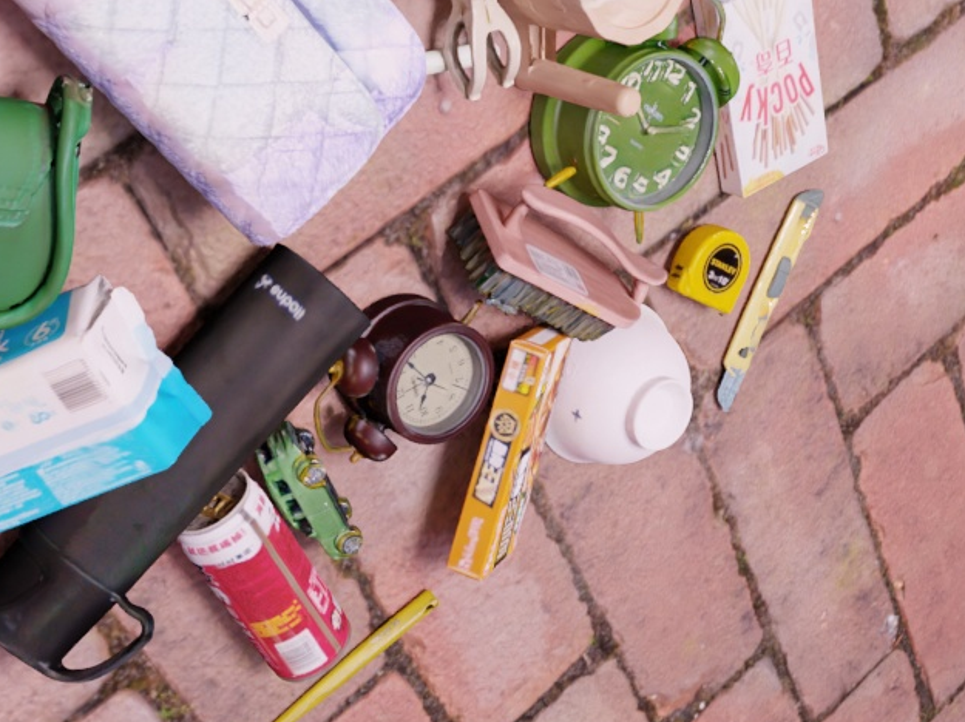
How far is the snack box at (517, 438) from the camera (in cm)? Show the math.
Opposite edges: (544, 326), (473, 578)
Actual span parallel to the image plane ~ 16.4 cm
Apparent span = sqrt((544 - 473)**2 + (578 - 326)**2) = 262 px
Focal length ~ 1420 px
Depth = focal length * actual span / apparent span = 1420 * 16.4 / 262 = 88.9 cm
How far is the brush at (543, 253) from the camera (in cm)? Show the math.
Opposite edges: (462, 202), (635, 322)
Actual span parallel to the image plane ~ 12.9 cm
Apparent span = sqrt((635 - 462)**2 + (322 - 202)**2) = 211 px
Depth = focal length * actual span / apparent span = 1420 * 12.9 / 211 = 86.8 cm
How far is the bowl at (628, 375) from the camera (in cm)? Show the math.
Opposite edges: (641, 305), (640, 460)
Actual span parallel to the image plane ~ 10.4 cm
Apparent span = sqrt((641 - 640)**2 + (460 - 305)**2) = 155 px
Depth = focal length * actual span / apparent span = 1420 * 10.4 / 155 = 95.3 cm
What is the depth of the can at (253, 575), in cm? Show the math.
Opposite edges: (209, 502), (331, 665)
Actual span parallel to the image plane ~ 11.7 cm
Apparent span = sqrt((331 - 209)**2 + (665 - 502)**2) = 204 px
Depth = focal length * actual span / apparent span = 1420 * 11.7 / 204 = 81.4 cm
